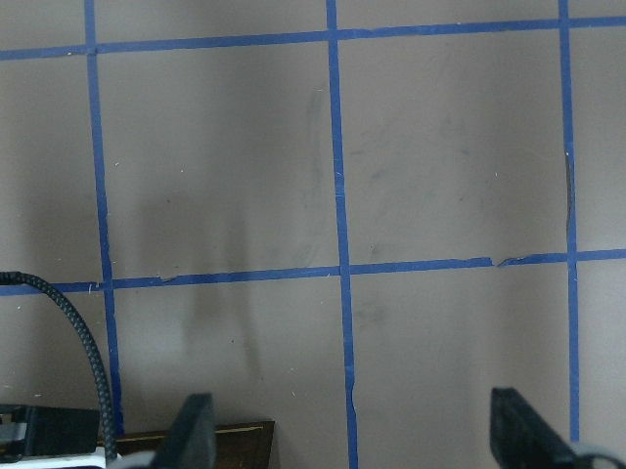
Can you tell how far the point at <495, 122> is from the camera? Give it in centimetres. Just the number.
46.3
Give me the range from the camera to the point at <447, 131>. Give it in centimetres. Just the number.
46.3
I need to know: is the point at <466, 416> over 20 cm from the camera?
yes
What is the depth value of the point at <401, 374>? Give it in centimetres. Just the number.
47.8
